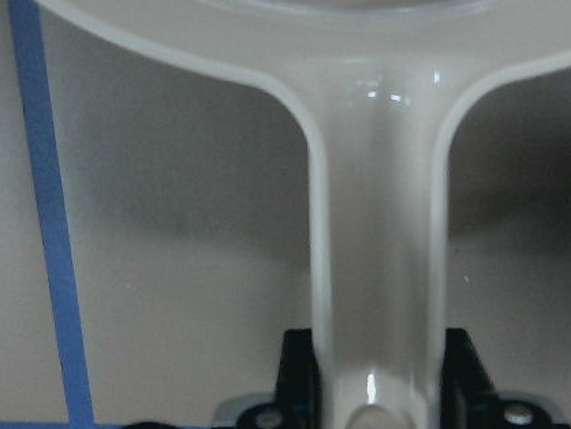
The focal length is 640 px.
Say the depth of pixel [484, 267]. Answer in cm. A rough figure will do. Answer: Close to 21 centimetres.
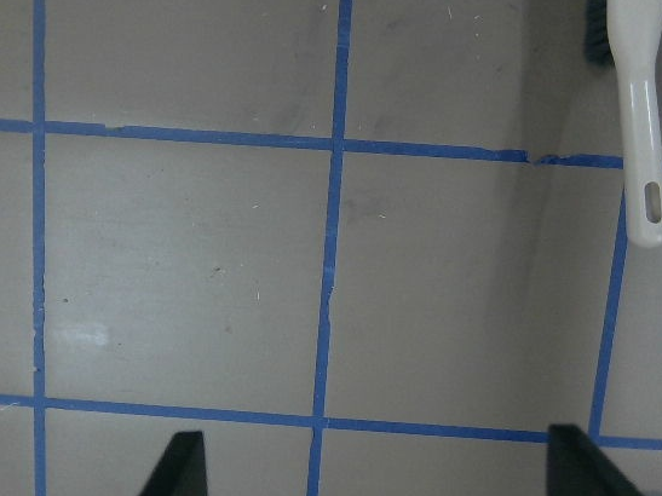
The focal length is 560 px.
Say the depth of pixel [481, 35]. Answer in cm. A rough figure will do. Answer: Close to 44 centimetres.
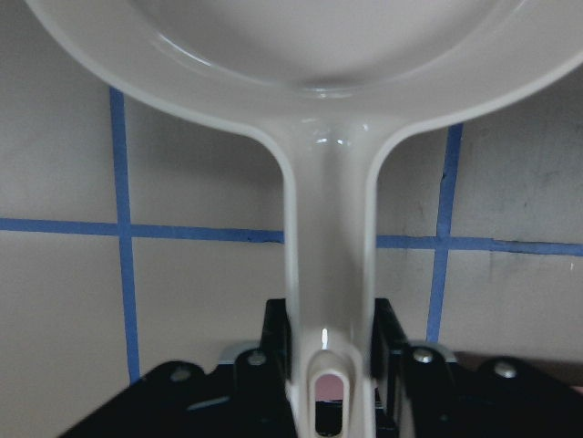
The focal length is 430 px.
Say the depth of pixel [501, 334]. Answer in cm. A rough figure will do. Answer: Close to 33 centimetres.
